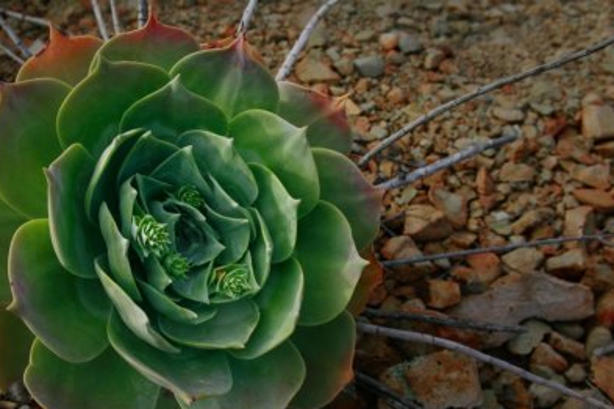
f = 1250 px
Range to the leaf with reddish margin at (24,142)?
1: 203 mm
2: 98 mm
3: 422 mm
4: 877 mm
3
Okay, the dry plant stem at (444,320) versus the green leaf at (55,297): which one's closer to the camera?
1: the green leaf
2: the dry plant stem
1
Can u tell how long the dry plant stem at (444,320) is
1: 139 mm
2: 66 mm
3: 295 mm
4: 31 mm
2
